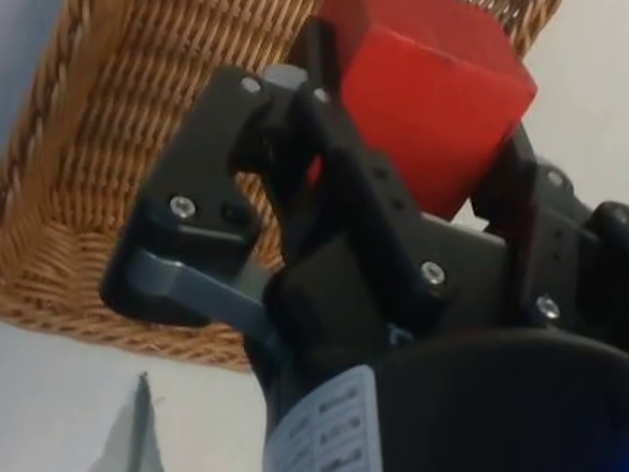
Looking at this photo, is the spot at pixel 169,99 or the spot at pixel 513,66 farther from where the picture was taken? The spot at pixel 169,99.
I'd like the distance from the camera to the spot at pixel 434,309. A rough figure will do. 139 millimeters.
Identify the one closer to the camera: the spot at pixel 56,69 or the spot at pixel 448,200. The spot at pixel 448,200.
The spot at pixel 110,69 and the spot at pixel 551,430: which one is nearer to the camera? The spot at pixel 551,430.
